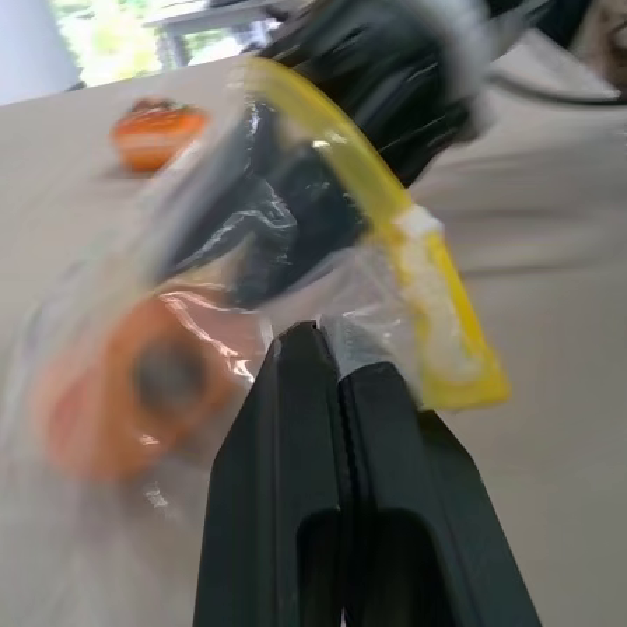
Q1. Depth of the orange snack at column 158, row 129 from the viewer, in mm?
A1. 382 mm

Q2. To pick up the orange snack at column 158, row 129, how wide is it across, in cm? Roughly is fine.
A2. 6 cm

